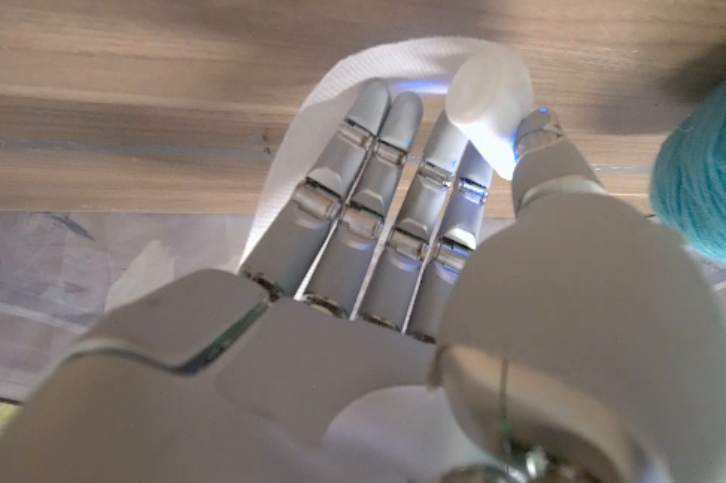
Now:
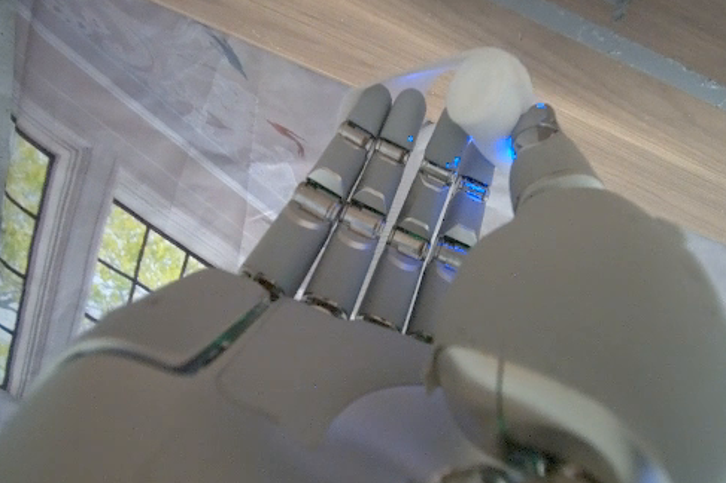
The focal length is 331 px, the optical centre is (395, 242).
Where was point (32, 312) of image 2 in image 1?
out of view
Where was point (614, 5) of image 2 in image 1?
[263, 141]
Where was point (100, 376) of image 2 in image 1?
on the gripper
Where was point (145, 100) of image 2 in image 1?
[0, 295]
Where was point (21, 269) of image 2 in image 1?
out of view
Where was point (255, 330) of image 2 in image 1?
on the gripper
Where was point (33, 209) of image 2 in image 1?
out of view
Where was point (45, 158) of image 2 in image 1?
out of view
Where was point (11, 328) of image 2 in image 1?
out of view
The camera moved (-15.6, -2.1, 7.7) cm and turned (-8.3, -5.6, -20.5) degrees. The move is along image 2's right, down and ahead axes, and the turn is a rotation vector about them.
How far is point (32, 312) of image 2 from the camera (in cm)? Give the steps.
Match in image 1: out of view, so can't triangulate
Depth by eye ≈ 44.1 cm
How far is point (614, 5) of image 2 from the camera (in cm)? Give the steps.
Match in image 1: (263, 141)
Lens distortion: small, but non-square pixels can throw off triangulation
Depth by eye ≈ 17.5 cm
